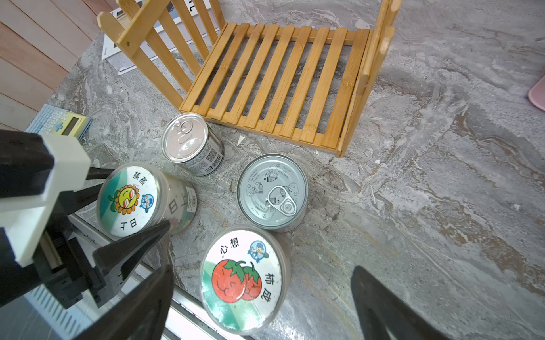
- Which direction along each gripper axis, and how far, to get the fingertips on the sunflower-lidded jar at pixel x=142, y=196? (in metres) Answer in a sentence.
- The TCP reaches the sunflower-lidded jar at pixel x=142, y=196 after a tool-frame translation of 0.137 m left, 0.037 m down and 0.117 m forward.
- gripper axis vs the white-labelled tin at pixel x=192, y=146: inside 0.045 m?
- no
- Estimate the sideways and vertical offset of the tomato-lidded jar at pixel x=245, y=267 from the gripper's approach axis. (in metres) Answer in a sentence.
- To center the tomato-lidded jar at pixel x=245, y=267 on the tool axis, the gripper moves 0.016 m left and 0.066 m down.
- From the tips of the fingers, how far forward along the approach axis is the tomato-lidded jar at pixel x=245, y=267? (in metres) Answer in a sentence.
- Along where the gripper points, the separation between its tips and the tomato-lidded jar at pixel x=245, y=267 is 0.055 m.
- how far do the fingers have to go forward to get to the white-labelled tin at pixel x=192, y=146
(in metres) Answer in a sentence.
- Only counting the approach direction, the white-labelled tin at pixel x=192, y=146 is forward of the fingertip plane by 0.188 m.
